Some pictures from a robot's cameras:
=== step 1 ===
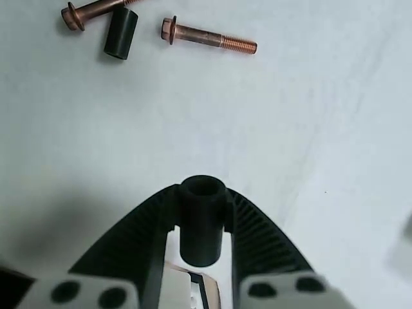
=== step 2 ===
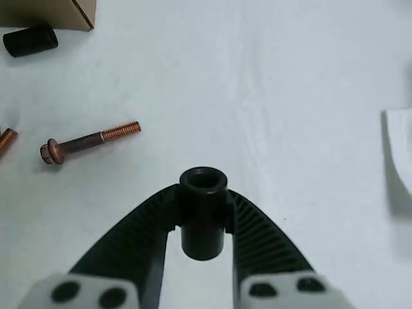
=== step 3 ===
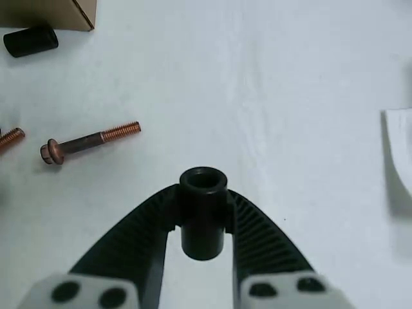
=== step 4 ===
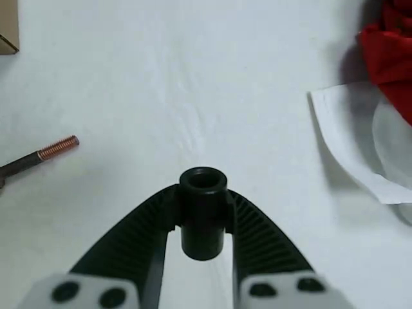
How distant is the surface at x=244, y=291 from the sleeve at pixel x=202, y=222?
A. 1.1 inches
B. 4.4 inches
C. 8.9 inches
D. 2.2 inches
D
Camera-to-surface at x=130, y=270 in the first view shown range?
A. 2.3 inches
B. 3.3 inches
B
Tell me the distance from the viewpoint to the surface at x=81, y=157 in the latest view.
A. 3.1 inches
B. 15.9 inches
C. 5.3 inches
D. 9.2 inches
D
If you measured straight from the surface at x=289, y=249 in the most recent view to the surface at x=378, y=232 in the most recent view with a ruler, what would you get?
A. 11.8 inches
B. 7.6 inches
B
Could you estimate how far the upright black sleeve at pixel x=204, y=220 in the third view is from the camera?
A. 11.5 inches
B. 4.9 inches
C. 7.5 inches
B
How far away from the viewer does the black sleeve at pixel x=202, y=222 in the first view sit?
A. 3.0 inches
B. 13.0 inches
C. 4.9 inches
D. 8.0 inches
C
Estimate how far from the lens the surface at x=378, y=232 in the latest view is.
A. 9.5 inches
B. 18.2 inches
A
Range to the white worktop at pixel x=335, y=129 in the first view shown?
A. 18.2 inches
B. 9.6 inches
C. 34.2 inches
B
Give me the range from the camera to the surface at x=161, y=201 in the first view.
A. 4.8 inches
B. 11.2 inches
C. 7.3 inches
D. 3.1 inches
A
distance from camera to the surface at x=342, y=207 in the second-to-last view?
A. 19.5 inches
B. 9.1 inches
B
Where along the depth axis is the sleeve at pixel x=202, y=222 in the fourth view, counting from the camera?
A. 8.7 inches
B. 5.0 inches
B
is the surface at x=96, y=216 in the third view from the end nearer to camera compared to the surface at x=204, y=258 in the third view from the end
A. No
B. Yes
A
